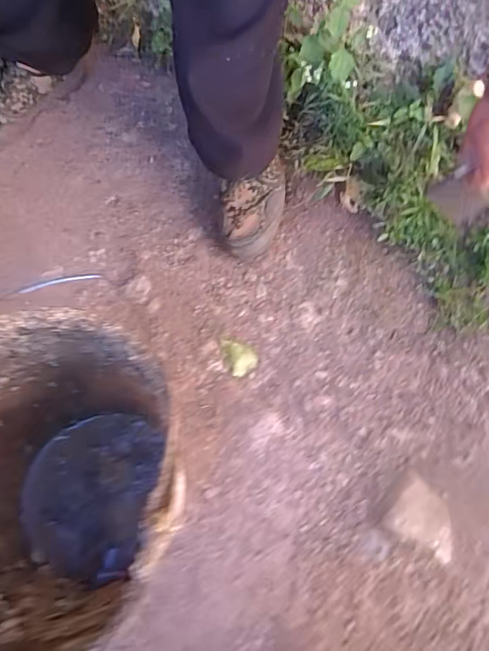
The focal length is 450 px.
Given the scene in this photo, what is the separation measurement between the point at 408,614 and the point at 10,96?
824 millimetres

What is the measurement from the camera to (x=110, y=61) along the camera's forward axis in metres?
0.74

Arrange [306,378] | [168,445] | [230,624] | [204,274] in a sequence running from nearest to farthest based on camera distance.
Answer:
[168,445] < [230,624] < [306,378] < [204,274]

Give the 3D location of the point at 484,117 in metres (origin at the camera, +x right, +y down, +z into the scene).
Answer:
(0.212, -0.184, 0.398)

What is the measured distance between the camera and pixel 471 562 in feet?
1.55

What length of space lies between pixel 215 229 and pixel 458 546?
486 millimetres

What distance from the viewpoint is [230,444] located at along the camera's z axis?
52.9cm

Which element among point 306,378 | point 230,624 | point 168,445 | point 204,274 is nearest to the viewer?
point 168,445

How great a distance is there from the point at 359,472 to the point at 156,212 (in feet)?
1.46

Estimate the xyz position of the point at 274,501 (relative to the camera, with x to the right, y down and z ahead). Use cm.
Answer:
(3.4, 19.7, 50.4)

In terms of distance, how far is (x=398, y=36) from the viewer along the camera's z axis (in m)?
0.63

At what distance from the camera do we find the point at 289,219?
2.105 ft

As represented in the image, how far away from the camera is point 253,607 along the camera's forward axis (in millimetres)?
470

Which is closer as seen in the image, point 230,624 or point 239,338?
point 230,624

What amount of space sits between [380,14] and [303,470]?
619 mm

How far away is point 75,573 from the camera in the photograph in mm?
474

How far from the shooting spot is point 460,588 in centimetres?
46.4

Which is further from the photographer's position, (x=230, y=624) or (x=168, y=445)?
(x=230, y=624)

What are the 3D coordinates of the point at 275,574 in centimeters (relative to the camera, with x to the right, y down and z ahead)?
(3.3, 26.5, 48.0)

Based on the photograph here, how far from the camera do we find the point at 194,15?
1.416ft

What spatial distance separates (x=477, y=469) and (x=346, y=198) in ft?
1.26

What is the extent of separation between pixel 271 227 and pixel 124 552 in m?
0.42

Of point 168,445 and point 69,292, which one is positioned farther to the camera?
point 69,292
